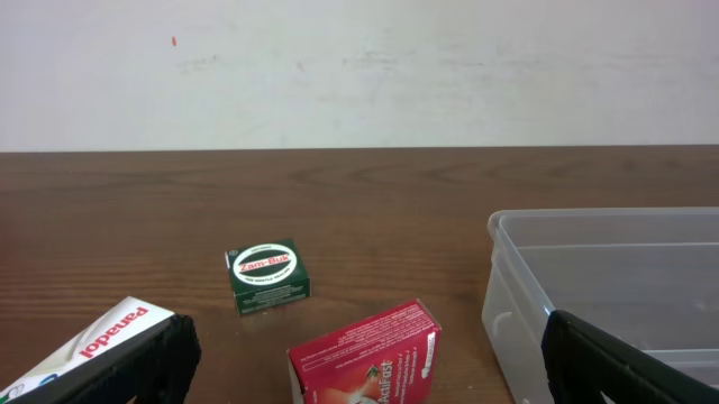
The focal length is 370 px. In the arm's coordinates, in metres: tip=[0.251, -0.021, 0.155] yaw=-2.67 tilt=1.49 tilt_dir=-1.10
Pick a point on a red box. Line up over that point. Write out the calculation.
Red box: pixel (363, 365)
Spot straight below the gripper: below the image
Offset right in the image ≈ 0.006 m
Offset up in the image ≈ 0.058 m
Image right, in the arm's axes = (cos(yaw), sin(yaw)) = (cos(-2.67), sin(-2.67)) = (-0.891, -0.454)
Image up, in the arm's axes = (-sin(yaw), cos(yaw)) = (0.454, -0.891)
Move = offset right · image right + offset up · image up = 0.006 · (-0.891, -0.454) + 0.058 · (0.454, -0.891) = (0.021, -0.054) m
New position = tip + move = (0.251, -0.021) + (0.021, -0.054) = (0.272, -0.075) m
Length of the move = √(0.021² + (-0.054)²) = 0.058 m
Lined up before the move (within 0.02 m)? 0.058 ≥ 0.02, so no
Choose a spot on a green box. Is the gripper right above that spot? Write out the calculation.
Green box: pixel (265, 265)
Spot straight below the gripper: below the image
Offset right in the image ≈ -0.079 m
Offset up in the image ≈ 0.185 m
Image right, in the arm's axes = (cos(yaw), sin(yaw)) = (cos(-2.67), sin(-2.67)) = (-0.891, -0.454)
Image up, in the arm's axes = (-sin(yaw), cos(yaw)) = (0.454, -0.891)
Move = offset right · image right + offset up · image up = -0.079 · (-0.891, -0.454) + 0.185 · (0.454, -0.891) = (0.154, -0.129) m
New position = tip + move = (0.251, -0.021) + (0.154, -0.129) = (0.405, -0.150) m
Length of the move = √(0.154² + (-0.129)²) = 0.201 m
Lined up (within 0.02 m)? 0.201 ≥ 0.02, so no
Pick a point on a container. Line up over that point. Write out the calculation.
Container: pixel (618, 265)
Spot straight below the gripper: below the image
Offset right in the image ≈ 0.219 m
Offset up in the image ≈ 0.168 m
Image right, in the arm's axes = (cos(yaw), sin(yaw)) = (cos(-2.67), sin(-2.67)) = (-0.891, -0.454)
Image up, in the arm's axes = (-sin(yaw), cos(yaw)) = (0.454, -0.891)
Move = offset right · image right + offset up · image up = 0.219 · (-0.891, -0.454) + 0.168 · (0.454, -0.891) = (-0.119, -0.249) m
New position = tip + move = (0.251, -0.021) + (-0.119, -0.249) = (0.132, -0.270) m
Length of the move = √((-0.119)² + (-0.249)²) = 0.276 m
Lined up before the move (within 0.02 m)? 0.276 ≥ 0.02, so no
